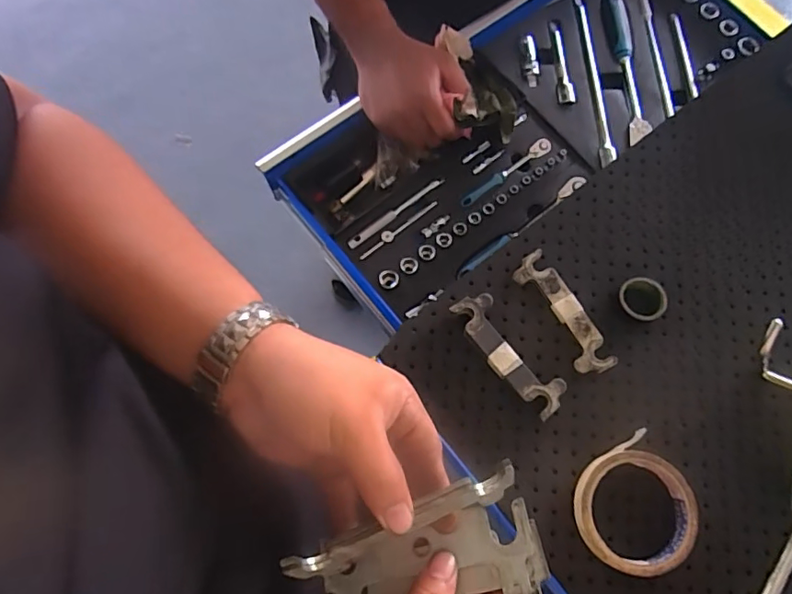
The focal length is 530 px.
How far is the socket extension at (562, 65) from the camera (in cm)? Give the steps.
Opposite edges: (549, 22), (568, 106)
Physical size ≈ 10.7 cm
Apparent size = √((568 − 549)² + (106 − 22)²) = 86 px
Distance = focal length × physical size / apparent size = 530 × 10.7 / 86 = 65.9 cm
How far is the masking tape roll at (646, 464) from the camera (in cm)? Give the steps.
Opposite edges: (593, 459), (679, 566)
Physical size ≈ 11.0 cm
Apparent size = √((679 − 593)² + (566 − 459)²) = 137 px
Distance = focal length × physical size / apparent size = 530 × 11.0 / 137 = 42.6 cm
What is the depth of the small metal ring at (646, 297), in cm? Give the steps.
Opposite edges: (618, 299), (668, 299)
Physical size ≈ 4.5 cm
Apparent size = 668 − 618 = 50 px
Distance = focal length × physical size / apparent size = 530 × 4.5 / 50 = 47.7 cm
